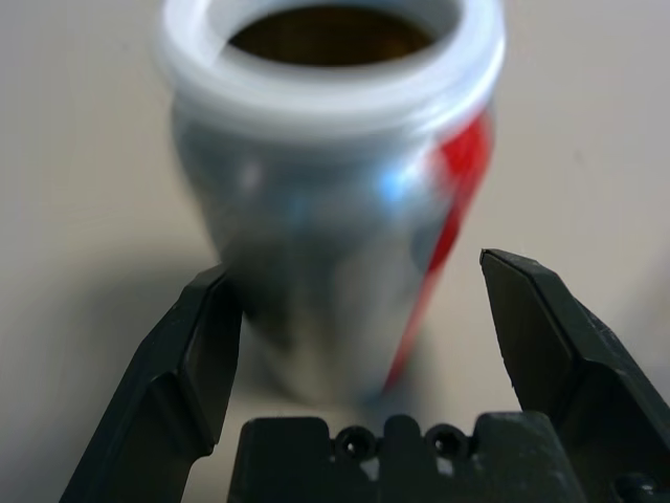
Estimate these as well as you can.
<question>Camera distance of the spot at pixel x=557, y=373? Give it in cm. Reply in plain English.</question>
<answer>About 8.1 cm.</answer>
<question>Please determine how far apart the spot at pixel x=553, y=355 and the spot at pixel x=319, y=428 are. Give it in cm. Reply in plain English.</question>
<answer>Estimated: 5.1 cm.</answer>
<question>Tell me how far into the scene the spot at pixel x=153, y=315 sits, measured from the camera. Give it in cm. Reply in plain English.</question>
<answer>About 15.9 cm from the camera.</answer>
